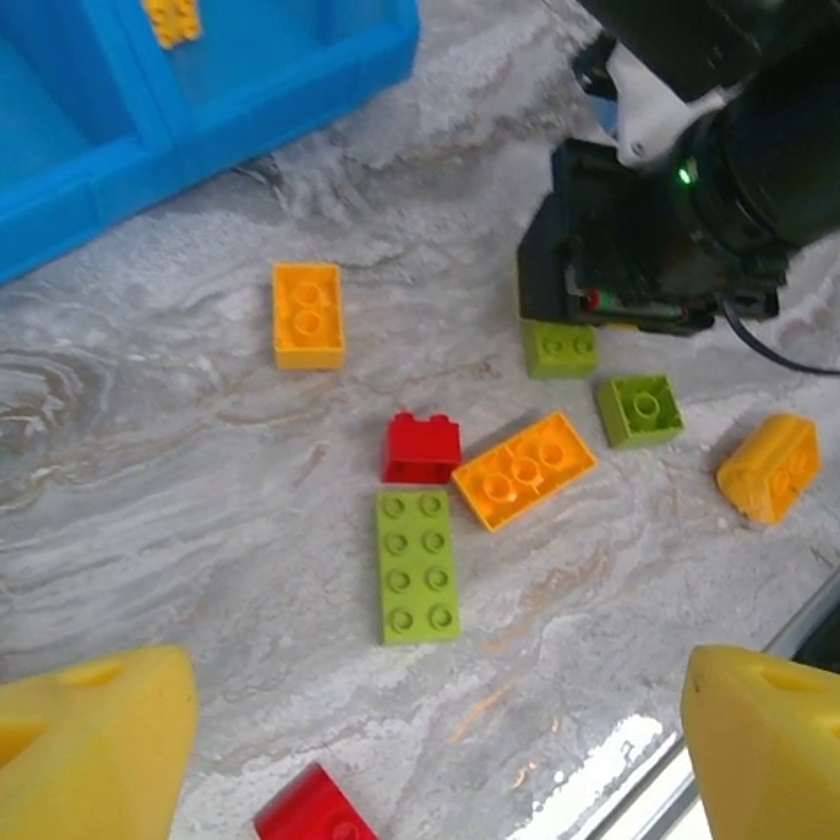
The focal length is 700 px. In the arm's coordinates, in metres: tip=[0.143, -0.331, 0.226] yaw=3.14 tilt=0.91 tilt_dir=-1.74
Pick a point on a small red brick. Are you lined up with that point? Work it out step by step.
Small red brick: at (422, 445)
Going straight down, the gripper lands at: (332, 732)
Error right in the picture ≈ 0.030 m
Error up in the picture ≈ 0.113 m
Picture right, in the arm's axes = (cos(yaw), sin(yaw)) = (cos(3.14), sin(3.14)) = (-1.000, 0.002)
Picture up, in the arm's axes = (-sin(yaw), cos(yaw)) = (-0.002, -1.000)
Move = error right × picture right + error up × picture up = 0.030 × (-1.000, 0.002) + 0.113 × (-0.002, -1.000) = (-0.030, -0.113) m
New position = tip + move = (0.143, -0.331) + (-0.030, -0.113) = (0.113, -0.444) m
Distance to move = √((-0.030)² + (-0.113)²) = 0.117 m
Lined up (within 0.02 m)? 0.117 ≥ 0.02, so no
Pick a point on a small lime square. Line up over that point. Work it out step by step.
Small lime square: at (639, 406)
Going straight down, the gripper lands at: (332, 732)
Error right in the picture ≈ 0.145 m
Error up in the picture ≈ 0.151 m
Picture right, in the arm's axes = (cos(yaw), sin(yaw)) = (cos(3.14), sin(3.14)) = (-1.000, 0.002)
Picture up, in the arm's axes = (-sin(yaw), cos(yaw)) = (-0.002, -1.000)
Move = error right × picture right + error up × picture up = 0.145 × (-1.000, 0.002) + 0.151 × (-0.002, -1.000) = (-0.145, -0.151) m
New position = tip + move = (0.143, -0.331) + (-0.145, -0.151) = (-0.002, -0.482) m
Distance to move = √((-0.145)² + (-0.151)²) = 0.209 m
Already lined up (within 0.02 m)? 0.209 ≥ 0.02, so no
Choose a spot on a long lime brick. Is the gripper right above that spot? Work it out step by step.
Long lime brick: at (420, 565)
Going straight down, the gripper lands at: (332, 732)
Error right in the picture ≈ 0.033 m
Error up in the picture ≈ 0.064 m
Picture right, in the arm's axes = (cos(yaw), sin(yaw)) = (cos(3.14), sin(3.14)) = (-1.000, 0.002)
Picture up, in the arm's axes = (-sin(yaw), cos(yaw)) = (-0.002, -1.000)
Move = error right × picture right + error up × picture up = 0.033 × (-1.000, 0.002) + 0.064 × (-0.002, -1.000) = (-0.033, -0.064) m
New position = tip + move = (0.143, -0.331) + (-0.033, -0.064) = (0.110, -0.395) m
Distance to move = √((-0.033)² + (-0.064)²) = 0.072 m
Lined up (within 0.02 m)? 0.072 ≥ 0.02, so no
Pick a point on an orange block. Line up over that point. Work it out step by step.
Orange block: at (768, 468)
Going straight down, the gripper lands at: (332, 732)
Error right in the picture ≈ 0.198 m
Error up in the picture ≈ 0.115 m
Picture right, in the arm's axes = (cos(yaw), sin(yaw)) = (cos(3.14), sin(3.14)) = (-1.000, 0.002)
Picture up, in the arm's axes = (-sin(yaw), cos(yaw)) = (-0.002, -1.000)
Move = error right × picture right + error up × picture up = 0.198 × (-1.000, 0.002) + 0.115 × (-0.002, -1.000) = (-0.198, -0.115) m
New position = tip + move = (0.143, -0.331) + (-0.198, -0.115) = (-0.055, -0.446) m
Distance to move = √((-0.198)² + (-0.115)²) = 0.229 m
Already lined up (within 0.02 m)? 0.229 ≥ 0.02, so no
